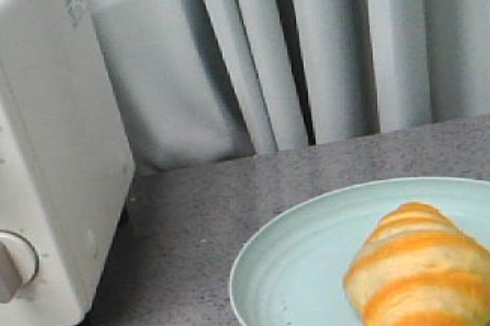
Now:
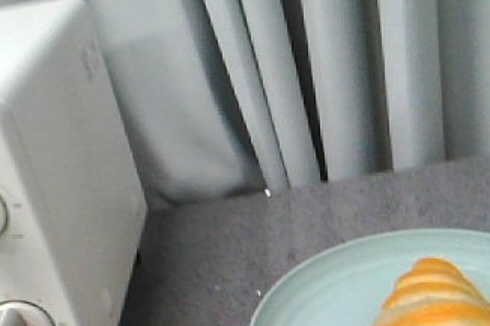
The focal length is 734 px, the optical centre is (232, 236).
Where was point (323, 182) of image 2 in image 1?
[311, 146]
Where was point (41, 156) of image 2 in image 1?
[23, 85]
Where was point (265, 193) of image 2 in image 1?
[253, 156]
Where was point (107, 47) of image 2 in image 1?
[95, 9]
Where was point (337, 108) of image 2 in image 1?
[324, 71]
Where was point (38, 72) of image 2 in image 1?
[21, 5]
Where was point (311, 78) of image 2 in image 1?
[298, 41]
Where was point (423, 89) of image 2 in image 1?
[408, 51]
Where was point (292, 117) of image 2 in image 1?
[279, 80]
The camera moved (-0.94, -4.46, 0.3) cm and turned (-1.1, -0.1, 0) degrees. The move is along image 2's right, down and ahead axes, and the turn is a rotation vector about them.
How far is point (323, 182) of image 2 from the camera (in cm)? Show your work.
In image 1: (311, 146)
Lens distortion: small
Without the rotation = (311, 146) rotated by (1.1, 0.1, 0) degrees = (312, 132)
Shift in y = 132 − 182 = -50 px
Pixels from centre = 132 − 236 = -104 px
Depth = (focal length × move down − pixels from centre × move ahead) / shift = (734 × (-4.46) − (-104) × 0.3) / (-50) = (-3273.64 − (-31.2)) / (-50) = -3242.44 / (-50) = 64.8 cm
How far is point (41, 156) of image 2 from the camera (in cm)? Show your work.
In image 1: (23, 85)
Lens distortion: small
Without the rotation = (23, 85) rotated by (1.1, 0.1, 0) degrees = (24, 70)
Shift in y = 70 − 156 = -86 px
Pixels from centre = 70 − 236 = -166 px
Depth = (focal length × move down − pixels from centre × move ahead) / shift = (734 × (-4.46) − (-166) × 0.3) / (-86) = (-3273.64 − (-49.8)) / (-86) = -3223.84 / (-86) = 37.5 cm
